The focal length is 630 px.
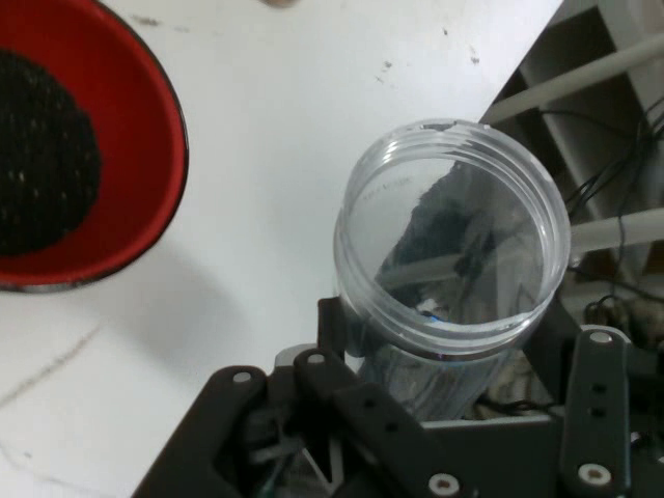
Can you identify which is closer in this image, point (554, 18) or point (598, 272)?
point (554, 18)

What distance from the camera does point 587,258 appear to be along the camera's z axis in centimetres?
170.1

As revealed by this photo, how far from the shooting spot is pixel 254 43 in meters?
0.452

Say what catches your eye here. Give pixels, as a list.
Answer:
- tilted clear jar (451,250)

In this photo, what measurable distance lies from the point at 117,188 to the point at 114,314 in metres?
0.072

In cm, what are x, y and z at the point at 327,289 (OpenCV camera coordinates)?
(-0.4, 3.1, 46.2)

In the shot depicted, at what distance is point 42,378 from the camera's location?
0.327 m

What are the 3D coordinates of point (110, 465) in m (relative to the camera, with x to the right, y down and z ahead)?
(-0.121, 0.118, 0.344)

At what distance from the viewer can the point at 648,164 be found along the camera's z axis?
4.585ft

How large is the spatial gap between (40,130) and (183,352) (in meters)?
0.148

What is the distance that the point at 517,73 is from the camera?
1383mm

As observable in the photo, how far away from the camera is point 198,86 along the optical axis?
41.6 centimetres

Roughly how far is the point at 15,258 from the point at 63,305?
0.042 metres

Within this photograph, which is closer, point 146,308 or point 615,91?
point 146,308

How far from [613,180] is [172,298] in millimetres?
1284

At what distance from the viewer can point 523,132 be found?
1.611 meters

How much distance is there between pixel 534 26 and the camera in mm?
719
